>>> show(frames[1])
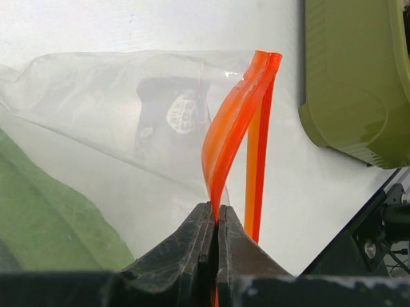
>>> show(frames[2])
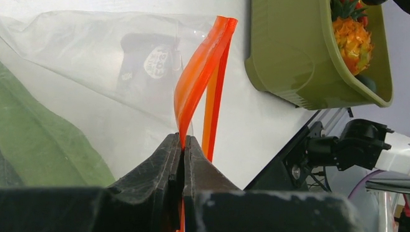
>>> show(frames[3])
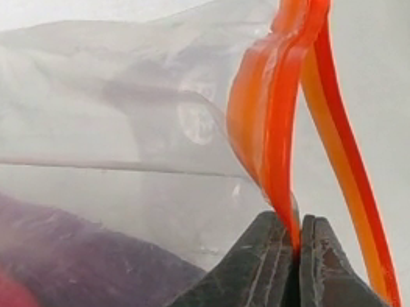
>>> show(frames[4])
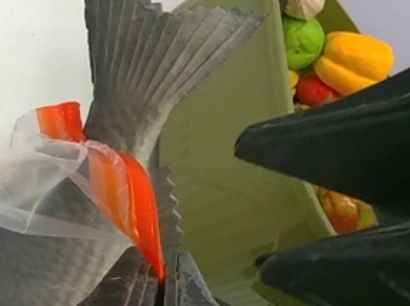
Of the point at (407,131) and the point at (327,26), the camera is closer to the point at (407,131).
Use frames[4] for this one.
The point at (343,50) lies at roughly 71.9 cm from the camera.
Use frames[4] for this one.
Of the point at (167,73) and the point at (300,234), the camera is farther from the point at (300,234).
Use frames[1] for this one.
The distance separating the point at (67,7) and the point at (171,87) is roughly 12.0 cm.
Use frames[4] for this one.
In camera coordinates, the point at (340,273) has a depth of 20.1 cm.
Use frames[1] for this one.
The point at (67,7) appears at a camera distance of 33.7 cm.
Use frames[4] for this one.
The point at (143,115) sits 17.4 cm from the camera.
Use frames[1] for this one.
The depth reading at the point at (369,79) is 39.8 cm.
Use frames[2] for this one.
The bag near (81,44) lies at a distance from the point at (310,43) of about 31.1 cm.
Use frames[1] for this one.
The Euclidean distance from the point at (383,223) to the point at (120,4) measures 50.0 cm.
